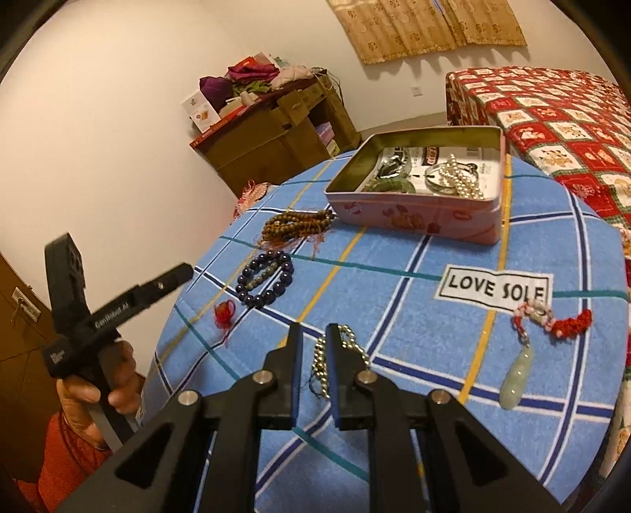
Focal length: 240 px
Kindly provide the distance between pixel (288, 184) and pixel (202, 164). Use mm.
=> It comes to 1155 mm.
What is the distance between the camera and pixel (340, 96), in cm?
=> Pixel (340, 96) sits about 172.3 cm away.
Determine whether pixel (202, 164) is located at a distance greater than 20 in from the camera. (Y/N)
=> Y
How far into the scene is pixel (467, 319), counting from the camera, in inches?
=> Approximately 5.6 in.
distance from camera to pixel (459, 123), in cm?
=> The depth is 95.2 cm.
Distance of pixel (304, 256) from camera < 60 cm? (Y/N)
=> Y
